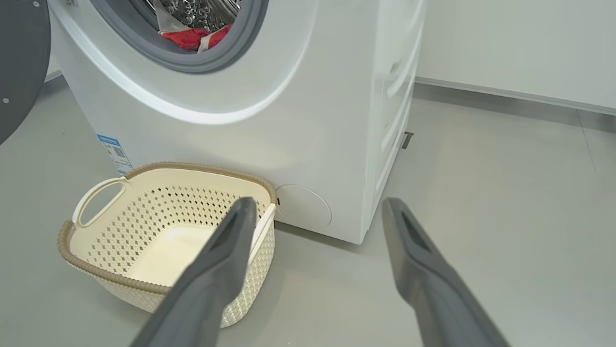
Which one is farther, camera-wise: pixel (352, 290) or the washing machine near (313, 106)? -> pixel (352, 290)
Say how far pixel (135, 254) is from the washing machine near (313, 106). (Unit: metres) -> 0.406 m
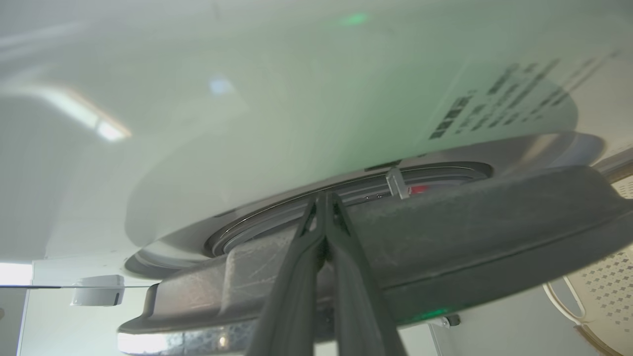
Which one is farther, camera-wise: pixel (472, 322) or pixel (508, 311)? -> pixel (472, 322)
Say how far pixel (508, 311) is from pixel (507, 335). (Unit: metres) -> 0.074 m
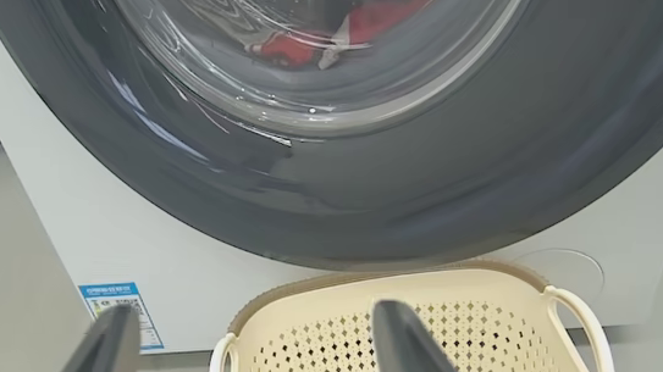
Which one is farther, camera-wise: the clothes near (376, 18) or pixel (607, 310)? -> pixel (607, 310)
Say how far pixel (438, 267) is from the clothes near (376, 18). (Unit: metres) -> 0.225 m
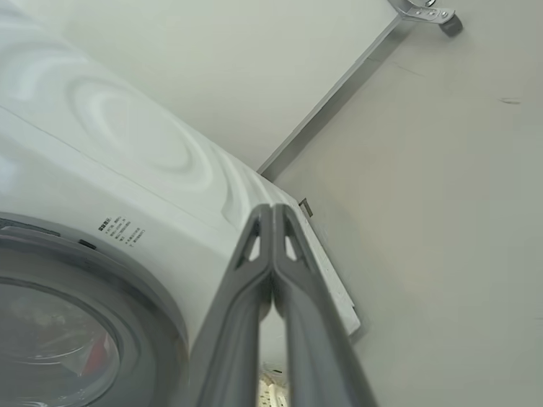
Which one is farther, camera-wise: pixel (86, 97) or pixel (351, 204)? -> pixel (351, 204)
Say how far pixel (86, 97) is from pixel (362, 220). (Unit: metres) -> 0.570 m
